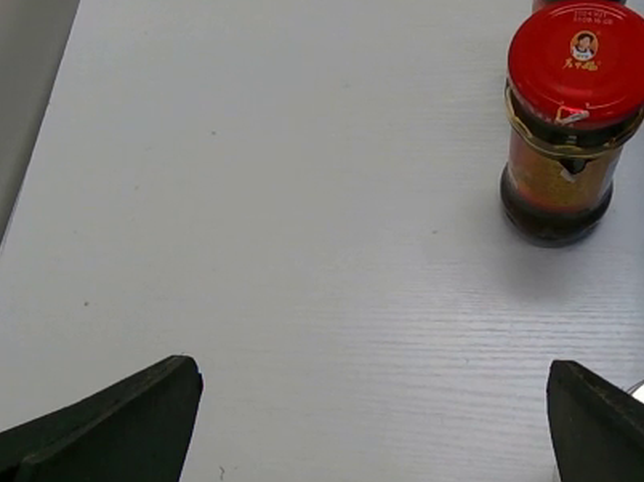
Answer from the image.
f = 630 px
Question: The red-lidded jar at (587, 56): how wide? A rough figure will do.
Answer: Something like 6 centimetres.

